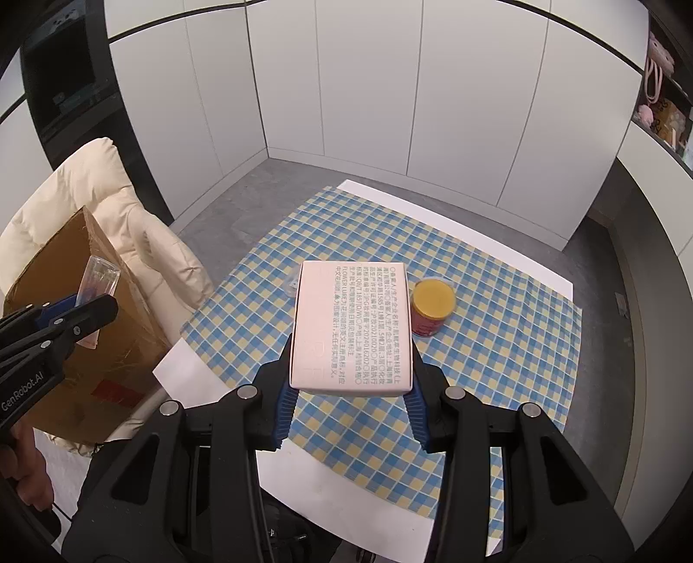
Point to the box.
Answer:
(108, 347)

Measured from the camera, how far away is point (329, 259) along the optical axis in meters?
0.435

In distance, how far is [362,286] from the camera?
0.101m

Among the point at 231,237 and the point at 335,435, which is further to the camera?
the point at 231,237

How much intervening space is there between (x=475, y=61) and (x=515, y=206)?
679mm

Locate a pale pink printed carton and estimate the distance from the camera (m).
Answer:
[351, 325], 0.094 m

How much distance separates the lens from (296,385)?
0.084m

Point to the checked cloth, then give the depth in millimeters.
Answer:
(498, 347), 331 millimeters

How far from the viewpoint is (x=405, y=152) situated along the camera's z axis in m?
1.139

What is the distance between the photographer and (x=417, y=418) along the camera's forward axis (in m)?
0.078

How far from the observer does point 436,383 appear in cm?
8.4

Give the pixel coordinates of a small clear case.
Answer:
(296, 282)

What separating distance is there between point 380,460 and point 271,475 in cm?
13.0

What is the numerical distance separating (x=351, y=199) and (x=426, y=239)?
17.5 cm

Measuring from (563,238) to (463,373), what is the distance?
3.871 feet

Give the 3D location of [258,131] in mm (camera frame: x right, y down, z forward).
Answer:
(-529, -845, 1366)

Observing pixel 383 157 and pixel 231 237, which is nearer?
pixel 231 237

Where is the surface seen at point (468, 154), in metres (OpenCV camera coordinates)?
(0.524, -0.512, 0.993)

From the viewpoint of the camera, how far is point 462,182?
1113 millimetres

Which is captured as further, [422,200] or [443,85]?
[422,200]

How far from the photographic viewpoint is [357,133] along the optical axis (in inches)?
46.28
